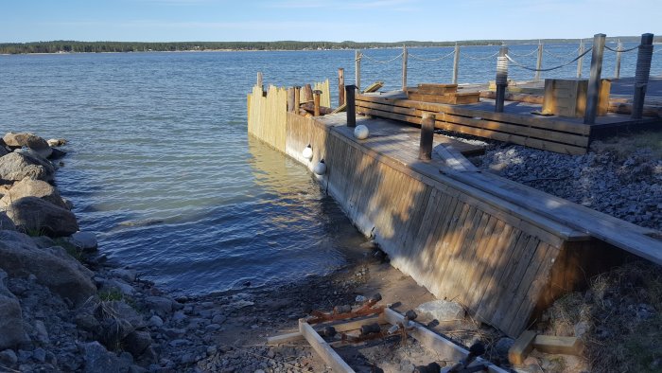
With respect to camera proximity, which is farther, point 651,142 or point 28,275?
point 651,142

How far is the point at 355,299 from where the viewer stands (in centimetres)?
916

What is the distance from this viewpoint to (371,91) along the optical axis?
20.0m

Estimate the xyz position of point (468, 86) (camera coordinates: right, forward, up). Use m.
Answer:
(5.31, 20.78, 3.85)

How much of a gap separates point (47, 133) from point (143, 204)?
1725cm

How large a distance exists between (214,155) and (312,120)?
731 centimetres

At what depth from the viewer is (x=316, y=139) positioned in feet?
58.0

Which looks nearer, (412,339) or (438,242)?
(412,339)

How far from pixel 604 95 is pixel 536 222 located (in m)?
5.88

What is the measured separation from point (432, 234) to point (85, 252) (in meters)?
7.79

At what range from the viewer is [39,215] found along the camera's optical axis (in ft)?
38.0

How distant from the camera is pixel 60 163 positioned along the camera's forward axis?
22.4 m

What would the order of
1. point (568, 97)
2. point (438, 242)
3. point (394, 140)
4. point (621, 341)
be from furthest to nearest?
1. point (394, 140)
2. point (568, 97)
3. point (438, 242)
4. point (621, 341)

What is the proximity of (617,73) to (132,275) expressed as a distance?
828 inches

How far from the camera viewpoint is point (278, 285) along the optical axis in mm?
10414

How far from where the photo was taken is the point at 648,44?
10.4m

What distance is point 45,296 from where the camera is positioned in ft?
22.1

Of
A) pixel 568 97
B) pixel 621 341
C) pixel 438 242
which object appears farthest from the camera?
pixel 568 97

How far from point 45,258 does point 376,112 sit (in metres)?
11.5

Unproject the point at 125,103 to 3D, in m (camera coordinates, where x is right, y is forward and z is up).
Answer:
(-16.63, 43.53, 6.69)

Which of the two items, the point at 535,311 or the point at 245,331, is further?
the point at 245,331

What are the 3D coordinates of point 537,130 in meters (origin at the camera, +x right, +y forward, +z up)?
(4.13, 10.77, 1.13)

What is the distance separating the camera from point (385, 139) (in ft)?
44.4
